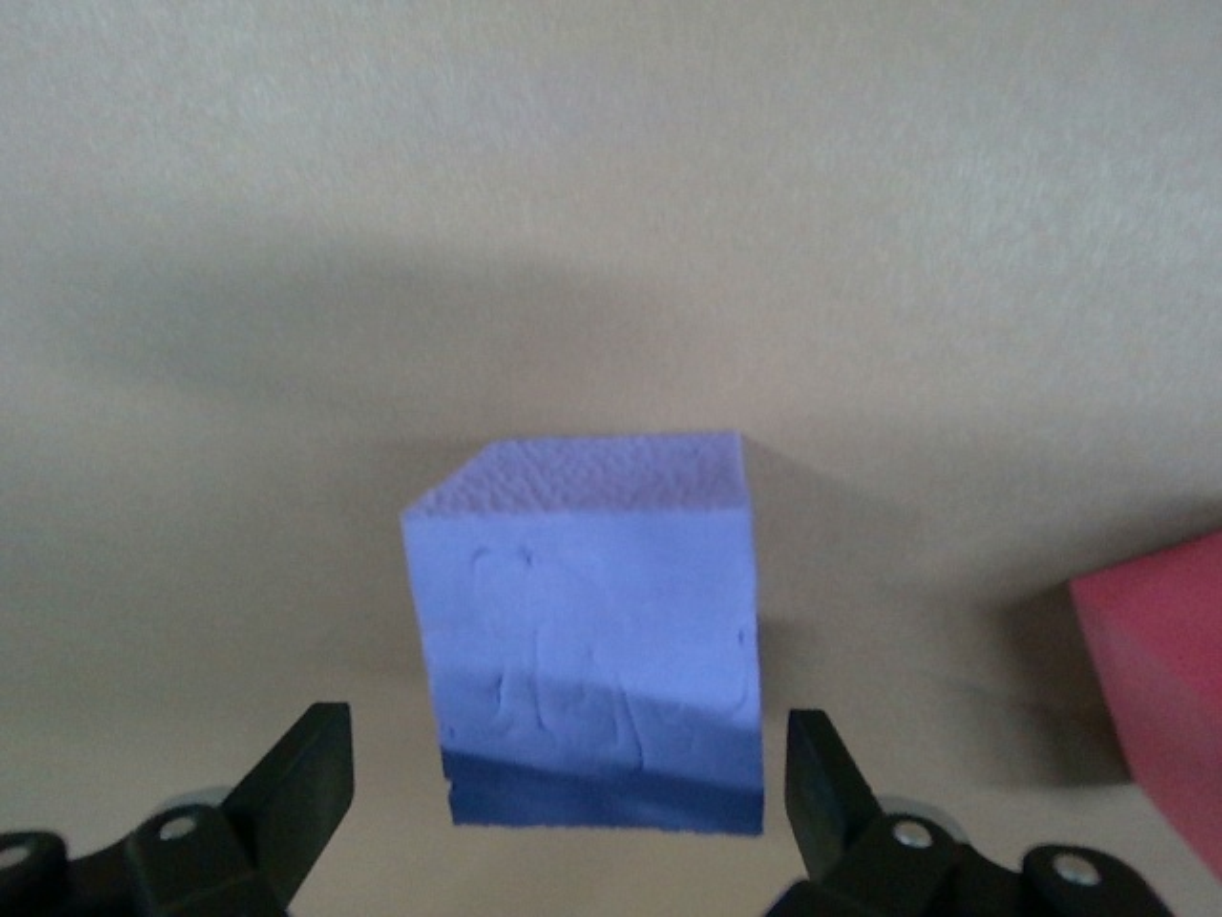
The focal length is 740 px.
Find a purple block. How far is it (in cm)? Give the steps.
Position in the image: (583, 568)
Edges: (423, 643), (755, 632)
Span in the image = √((755 - 423)² + (643 - 632)²) = 332 px
Actual span ≈ 5.7 cm
Distance = focal length × actual span / span in the image = 740 × 5.7 / 332 = 12.7 cm
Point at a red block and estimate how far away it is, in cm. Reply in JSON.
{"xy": [1152, 610], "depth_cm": 15.3}
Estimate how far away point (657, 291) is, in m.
0.17
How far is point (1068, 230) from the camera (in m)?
0.15
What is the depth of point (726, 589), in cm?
12.1
